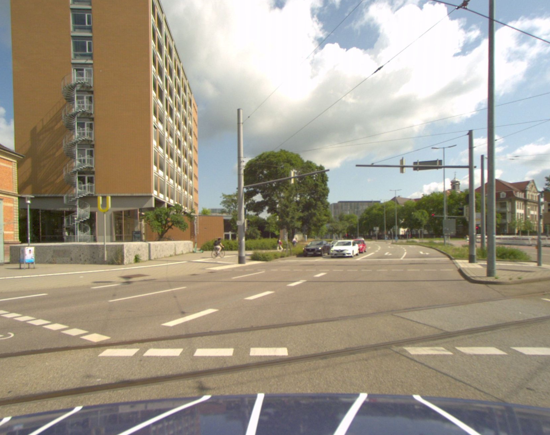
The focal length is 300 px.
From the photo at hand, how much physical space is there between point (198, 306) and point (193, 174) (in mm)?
71932

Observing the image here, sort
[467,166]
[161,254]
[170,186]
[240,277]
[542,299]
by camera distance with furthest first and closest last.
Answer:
1. [170,186]
2. [161,254]
3. [467,166]
4. [240,277]
5. [542,299]

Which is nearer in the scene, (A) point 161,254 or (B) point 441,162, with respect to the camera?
(B) point 441,162

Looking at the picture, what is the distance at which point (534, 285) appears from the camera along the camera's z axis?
32.0 feet

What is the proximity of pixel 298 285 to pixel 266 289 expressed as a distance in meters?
1.21

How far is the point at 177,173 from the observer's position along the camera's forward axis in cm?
5764

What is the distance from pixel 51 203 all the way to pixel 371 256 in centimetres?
4115

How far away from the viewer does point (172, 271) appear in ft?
55.4

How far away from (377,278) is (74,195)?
1649 inches

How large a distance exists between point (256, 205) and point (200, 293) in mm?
55893

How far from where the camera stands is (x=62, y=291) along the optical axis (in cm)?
1076

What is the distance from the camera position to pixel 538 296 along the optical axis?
813 centimetres

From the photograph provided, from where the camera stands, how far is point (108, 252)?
18941 mm

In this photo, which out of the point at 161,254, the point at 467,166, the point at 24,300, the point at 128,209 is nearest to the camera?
the point at 24,300

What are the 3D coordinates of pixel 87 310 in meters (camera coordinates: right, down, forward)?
(-4.76, 2.37, 7.29)

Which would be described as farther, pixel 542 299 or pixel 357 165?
pixel 357 165

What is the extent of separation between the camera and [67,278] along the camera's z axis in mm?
13619

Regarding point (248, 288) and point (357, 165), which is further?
point (357, 165)

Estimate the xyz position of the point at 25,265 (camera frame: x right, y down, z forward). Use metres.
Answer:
(-16.09, 3.12, 18.56)

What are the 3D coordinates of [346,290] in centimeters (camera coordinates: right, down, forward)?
(224, 232, 956)

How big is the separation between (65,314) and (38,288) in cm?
598

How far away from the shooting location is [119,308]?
7430 mm

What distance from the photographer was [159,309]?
7.36m
